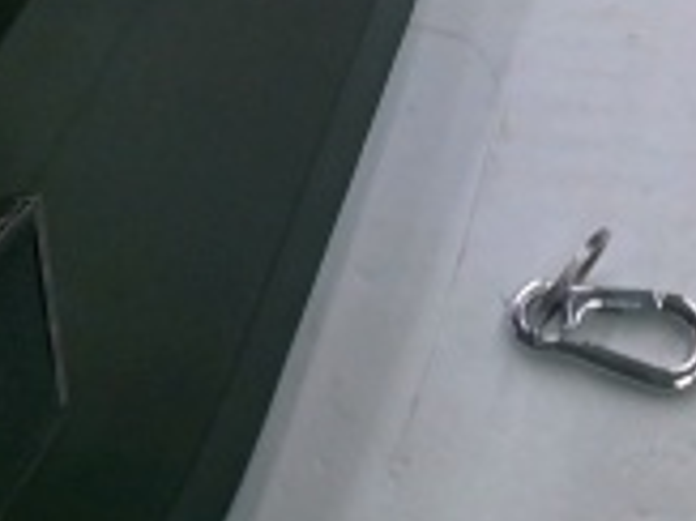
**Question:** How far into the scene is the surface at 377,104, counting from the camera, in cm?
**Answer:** 26.2cm

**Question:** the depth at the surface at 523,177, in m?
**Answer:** 0.245m

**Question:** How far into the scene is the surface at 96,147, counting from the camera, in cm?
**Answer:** 27.8cm

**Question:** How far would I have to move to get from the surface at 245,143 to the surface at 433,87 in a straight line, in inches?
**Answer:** 2.2in

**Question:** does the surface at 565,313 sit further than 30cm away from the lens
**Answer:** no

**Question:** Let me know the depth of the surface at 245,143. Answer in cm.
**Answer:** 26.7cm

